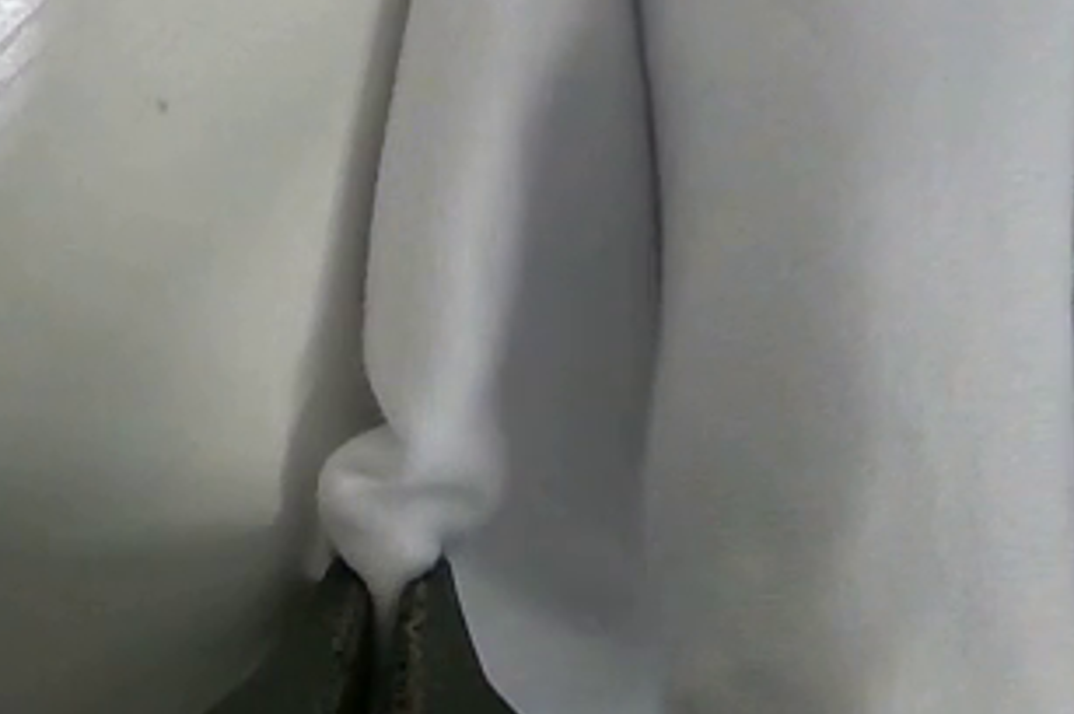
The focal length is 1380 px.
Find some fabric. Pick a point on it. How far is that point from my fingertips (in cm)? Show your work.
Where the fingertips would meet: pixel (384, 580), depth: about 14.9 cm
Fabric: pixel (715, 323), depth: about 13.5 cm
Forward = object depth - fingertip depth = 13.5 - 14.9 = -1.4 cm
Right of the fingertips: about 3.3 cm
Down from the fingertips: about -2.7 cm
Straight-line distance = sqrt(forward^2 + right^2 + down^2) = sqrt((-1.4)^2 + 3.3^2 + (-2.7)^2) = 4.5 cm
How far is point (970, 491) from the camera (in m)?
0.128
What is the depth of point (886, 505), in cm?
12.7
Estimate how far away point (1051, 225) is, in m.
0.141
